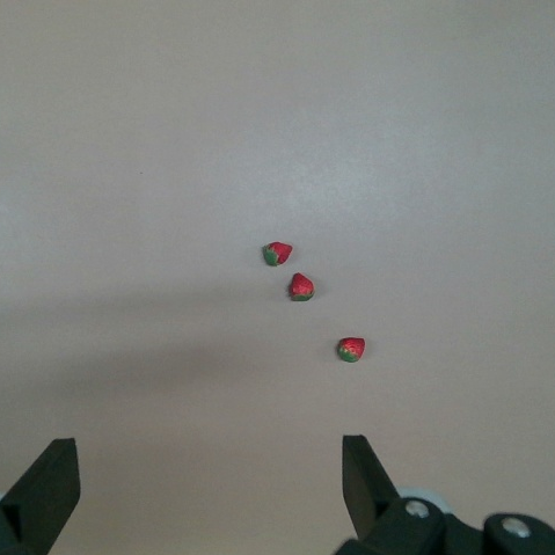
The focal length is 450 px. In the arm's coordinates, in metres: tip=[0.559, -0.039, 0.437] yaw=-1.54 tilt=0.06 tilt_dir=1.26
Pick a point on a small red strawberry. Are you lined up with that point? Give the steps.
Small red strawberry: at (277, 252)
Going straight down, the gripper lands at: (248, 291)
Gap right in the picture ≈ 0.040 m
Gap up in the picture ≈ 0.055 m
Picture right, in the arm's axes = (cos(yaw), sin(yaw)) = (cos(-1.54), sin(-1.54)) = (0.031, -1.000)
Picture up, in the arm's axes = (-sin(yaw), cos(yaw)) = (1.000, 0.031)
Move = gap right * picture right + gap up * picture up = 0.040 * (0.031, -1.000) + 0.055 * (1.000, 0.031) = (0.056, -0.038) m
Target = tip + move = (0.559, -0.039) + (0.056, -0.038) = (0.615, -0.077) m
Distance to move = sqrt(0.056^2 + (-0.038)^2) = 0.068 m
Lined up (within 0.02 m)? 0.068 >= 0.02, so no
